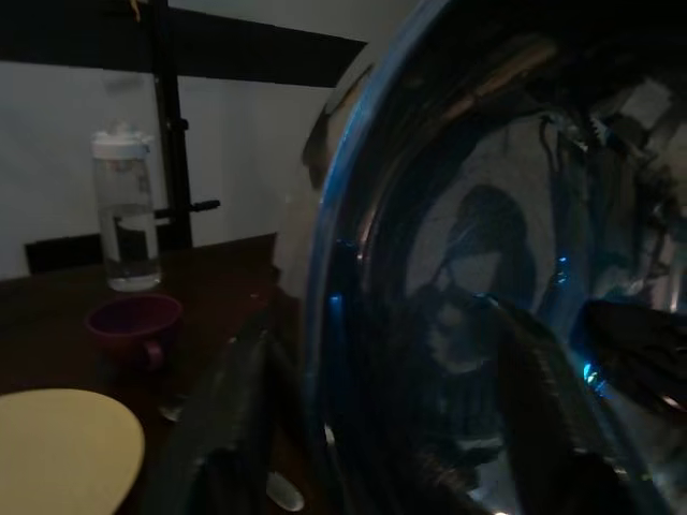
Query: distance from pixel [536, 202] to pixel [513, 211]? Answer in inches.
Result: 0.4 inches
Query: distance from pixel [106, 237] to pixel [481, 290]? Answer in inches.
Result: 23.6 inches
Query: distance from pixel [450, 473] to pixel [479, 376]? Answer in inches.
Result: 1.1 inches
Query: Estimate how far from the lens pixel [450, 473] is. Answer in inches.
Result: 4.8 inches
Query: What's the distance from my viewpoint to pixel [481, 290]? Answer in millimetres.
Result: 136 millimetres
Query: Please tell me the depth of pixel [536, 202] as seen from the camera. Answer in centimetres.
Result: 14.3 centimetres
